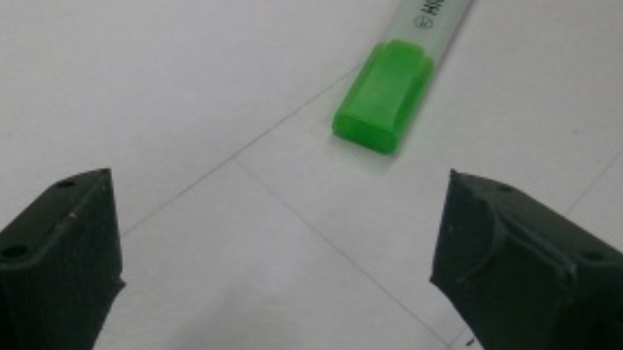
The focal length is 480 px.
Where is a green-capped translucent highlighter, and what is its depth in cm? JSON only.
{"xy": [381, 103], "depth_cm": 16.4}
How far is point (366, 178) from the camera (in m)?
0.161
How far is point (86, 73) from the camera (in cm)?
18.7
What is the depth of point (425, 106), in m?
0.176
